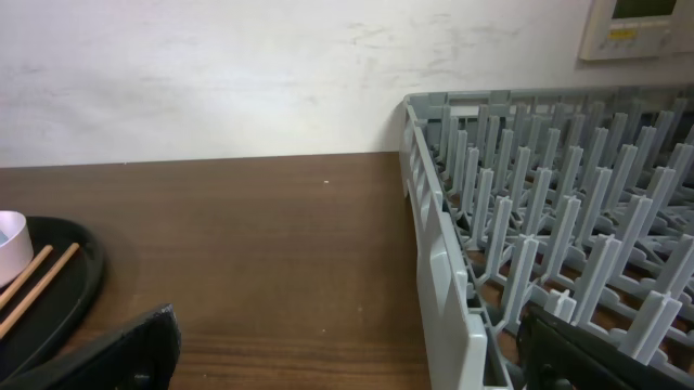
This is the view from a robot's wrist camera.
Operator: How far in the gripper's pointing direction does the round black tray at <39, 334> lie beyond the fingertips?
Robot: 15.4 cm.
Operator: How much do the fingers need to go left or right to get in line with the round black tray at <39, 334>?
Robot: 26.9 cm left, roughly.
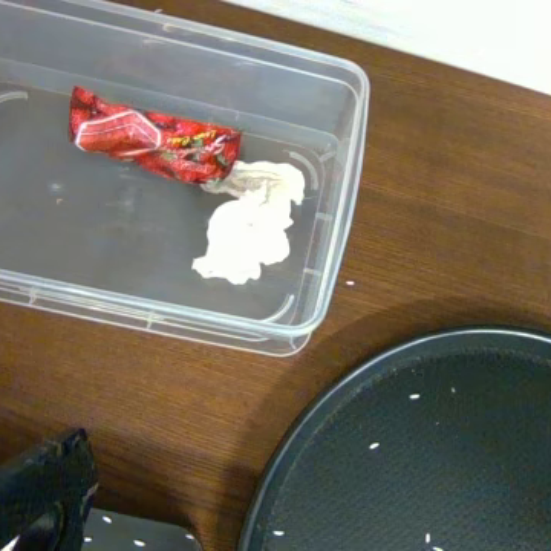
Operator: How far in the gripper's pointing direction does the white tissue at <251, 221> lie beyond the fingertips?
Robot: 27.2 cm.
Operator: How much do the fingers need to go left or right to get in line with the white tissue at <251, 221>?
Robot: 6.5 cm left, roughly.
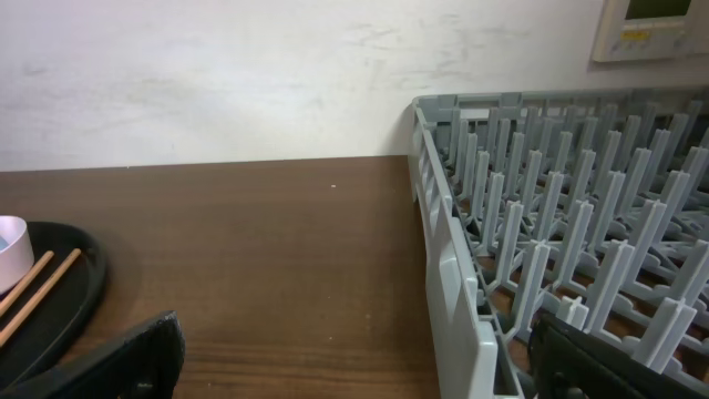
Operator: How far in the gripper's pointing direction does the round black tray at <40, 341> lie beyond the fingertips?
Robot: 15.4 cm.
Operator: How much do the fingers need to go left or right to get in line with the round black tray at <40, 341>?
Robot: 26.9 cm left, roughly.
